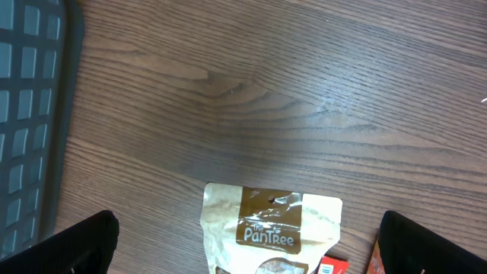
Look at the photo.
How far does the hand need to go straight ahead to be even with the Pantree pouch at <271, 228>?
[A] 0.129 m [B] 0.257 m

[A] 0.129 m

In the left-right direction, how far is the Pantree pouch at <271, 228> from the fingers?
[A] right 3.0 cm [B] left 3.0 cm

[A] right 3.0 cm

